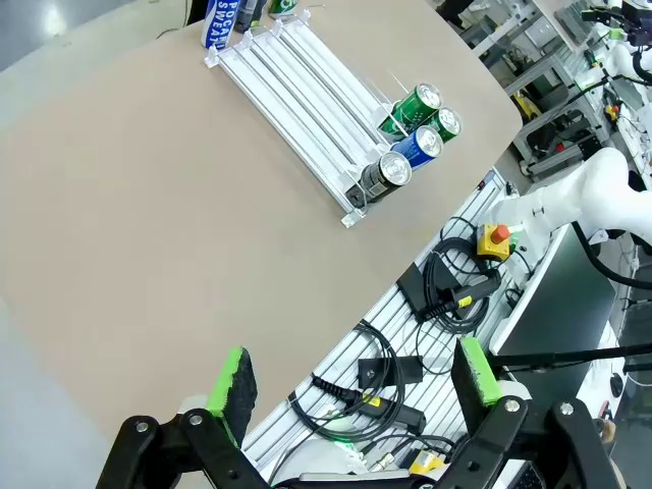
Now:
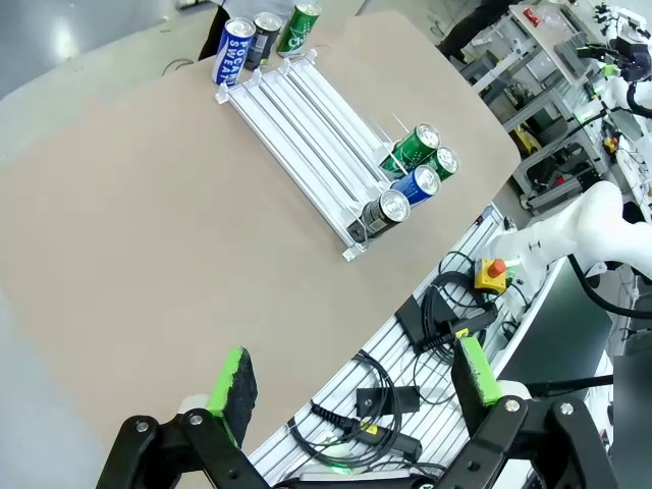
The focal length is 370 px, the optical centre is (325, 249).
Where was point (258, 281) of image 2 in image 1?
[253, 251]
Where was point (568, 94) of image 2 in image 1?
[569, 60]
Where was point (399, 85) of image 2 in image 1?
[397, 46]
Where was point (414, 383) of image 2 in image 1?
[416, 353]
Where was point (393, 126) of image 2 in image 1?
[392, 87]
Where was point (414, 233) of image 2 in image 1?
[415, 198]
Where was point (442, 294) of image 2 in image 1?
[444, 261]
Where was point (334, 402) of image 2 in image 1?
[336, 374]
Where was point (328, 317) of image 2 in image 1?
[327, 286]
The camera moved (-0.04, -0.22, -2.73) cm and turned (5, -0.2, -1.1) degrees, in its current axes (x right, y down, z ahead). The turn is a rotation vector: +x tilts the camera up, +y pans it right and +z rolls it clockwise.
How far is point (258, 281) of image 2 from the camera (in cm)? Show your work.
In image 1: (253, 251)
Lens distortion: small
With the camera's turn undone = (253, 251) rotated by (-5, 0.2, 1.1) degrees = (254, 282)
Shift in x = 254 − 258 = -4 px, too small to triangulate
Depth by eye ≈ 55.3 cm
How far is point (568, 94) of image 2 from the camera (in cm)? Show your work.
In image 1: (569, 60)
Lens distortion: too large to triangulate
Depth by eye ≈ 180.7 cm
